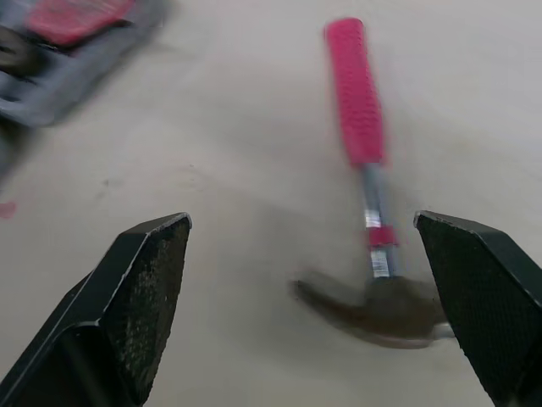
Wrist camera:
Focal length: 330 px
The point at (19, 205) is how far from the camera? Approximately 6 in.
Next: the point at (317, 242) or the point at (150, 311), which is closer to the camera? The point at (150, 311) is closer to the camera.
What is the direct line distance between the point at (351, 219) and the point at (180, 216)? Roughly 3 in.
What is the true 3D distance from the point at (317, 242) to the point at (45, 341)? Approximately 4 in.
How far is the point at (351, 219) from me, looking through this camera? 6 in.
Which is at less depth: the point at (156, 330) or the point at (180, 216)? The point at (156, 330) sits closer.
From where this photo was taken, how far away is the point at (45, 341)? Estimated at 2 in.
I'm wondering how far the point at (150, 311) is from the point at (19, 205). Roughly 5 in.
